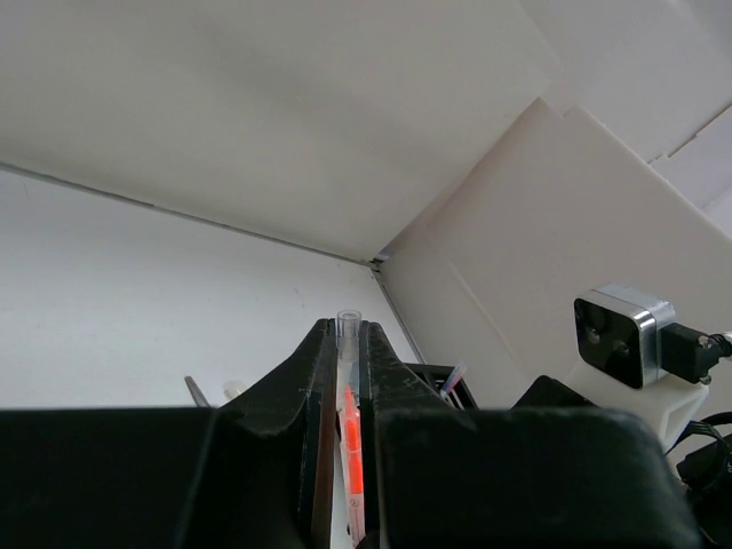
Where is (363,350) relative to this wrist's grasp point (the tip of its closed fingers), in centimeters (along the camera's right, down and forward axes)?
(0.4, 0.1, -3.7)

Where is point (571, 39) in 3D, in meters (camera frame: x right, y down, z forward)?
(0.354, -0.423, 0.775)

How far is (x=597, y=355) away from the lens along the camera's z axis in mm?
233

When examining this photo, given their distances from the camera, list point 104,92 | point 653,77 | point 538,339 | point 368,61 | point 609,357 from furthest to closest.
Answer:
point 653,77 → point 538,339 → point 368,61 → point 104,92 → point 609,357

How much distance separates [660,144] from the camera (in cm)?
116.5

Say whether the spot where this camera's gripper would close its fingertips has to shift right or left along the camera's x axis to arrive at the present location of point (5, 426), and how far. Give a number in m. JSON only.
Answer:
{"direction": "left", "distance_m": 0.021}

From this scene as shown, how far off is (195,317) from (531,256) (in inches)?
24.47

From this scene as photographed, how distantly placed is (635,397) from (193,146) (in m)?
0.634

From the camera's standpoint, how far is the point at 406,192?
3.007 ft

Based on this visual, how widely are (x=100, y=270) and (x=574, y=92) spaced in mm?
890

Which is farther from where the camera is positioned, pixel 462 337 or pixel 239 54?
pixel 462 337

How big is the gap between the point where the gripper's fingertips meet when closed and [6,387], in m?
0.414

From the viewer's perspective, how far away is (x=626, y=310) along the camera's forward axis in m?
0.214

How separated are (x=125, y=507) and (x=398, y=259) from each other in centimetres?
108.7

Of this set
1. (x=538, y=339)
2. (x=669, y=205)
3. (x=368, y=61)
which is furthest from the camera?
(x=538, y=339)

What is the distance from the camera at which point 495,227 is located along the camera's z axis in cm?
93.1

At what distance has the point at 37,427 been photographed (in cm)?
3.3

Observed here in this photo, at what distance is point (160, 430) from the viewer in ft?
0.108

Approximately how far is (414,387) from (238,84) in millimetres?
619

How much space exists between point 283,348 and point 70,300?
0.283 meters

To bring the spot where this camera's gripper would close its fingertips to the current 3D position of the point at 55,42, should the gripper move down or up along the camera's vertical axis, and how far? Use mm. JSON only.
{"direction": "up", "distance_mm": 278}

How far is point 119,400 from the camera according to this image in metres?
0.458

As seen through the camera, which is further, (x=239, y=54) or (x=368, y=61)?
(x=368, y=61)

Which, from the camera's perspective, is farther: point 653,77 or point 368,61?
point 653,77

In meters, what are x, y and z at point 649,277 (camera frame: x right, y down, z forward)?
(0.459, -0.006, 0.727)

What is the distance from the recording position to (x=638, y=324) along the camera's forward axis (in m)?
0.207

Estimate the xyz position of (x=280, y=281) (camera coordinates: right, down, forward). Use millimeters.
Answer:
(-154, 2, 778)
